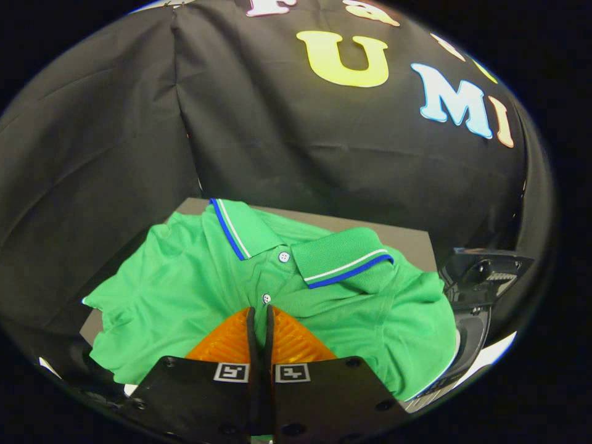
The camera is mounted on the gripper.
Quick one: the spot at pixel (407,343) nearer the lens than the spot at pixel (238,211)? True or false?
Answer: True
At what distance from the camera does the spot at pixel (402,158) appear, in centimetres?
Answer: About 64.7 cm
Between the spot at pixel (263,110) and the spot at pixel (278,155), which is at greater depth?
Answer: The spot at pixel (278,155)
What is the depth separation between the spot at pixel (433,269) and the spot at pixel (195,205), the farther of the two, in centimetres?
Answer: About 11.7 cm
